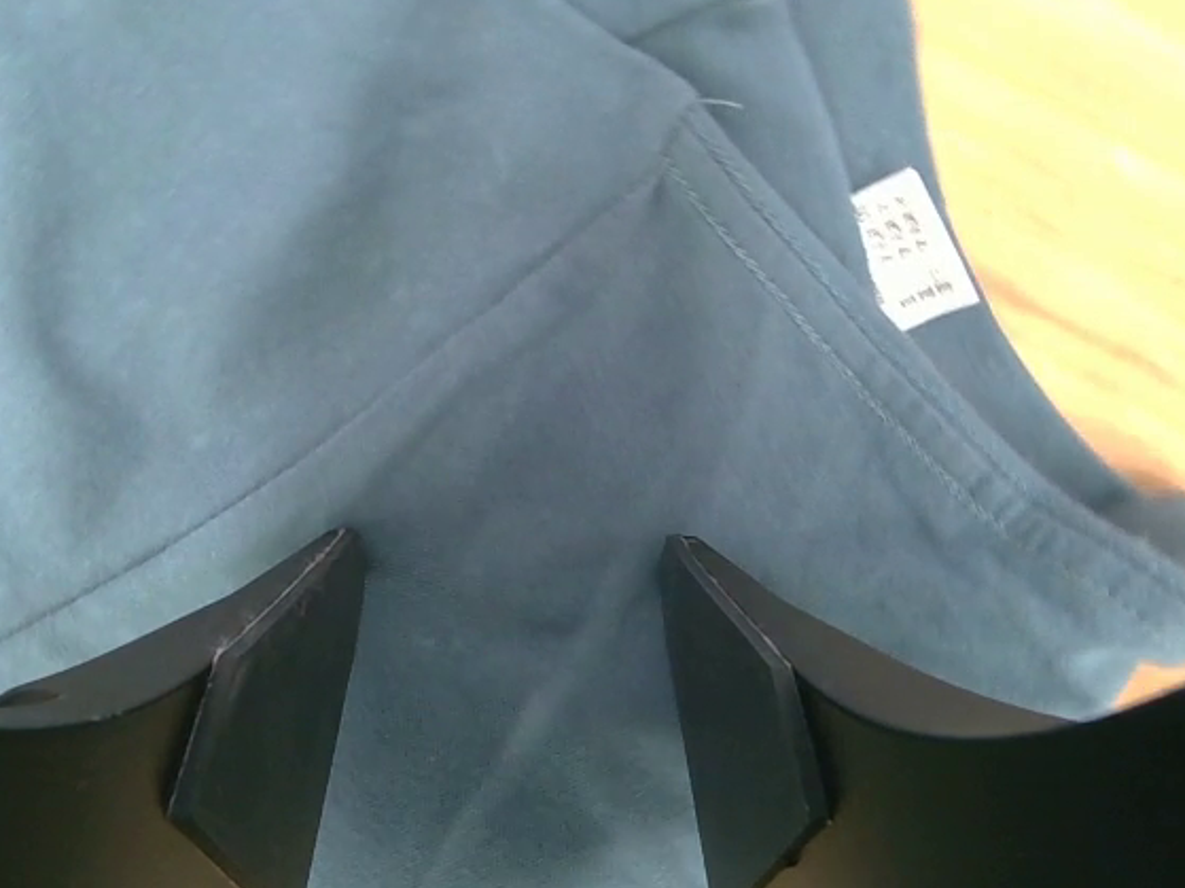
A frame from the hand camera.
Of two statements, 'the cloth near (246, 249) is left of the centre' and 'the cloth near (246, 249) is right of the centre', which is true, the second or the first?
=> the first
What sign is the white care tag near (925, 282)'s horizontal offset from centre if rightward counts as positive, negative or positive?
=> positive
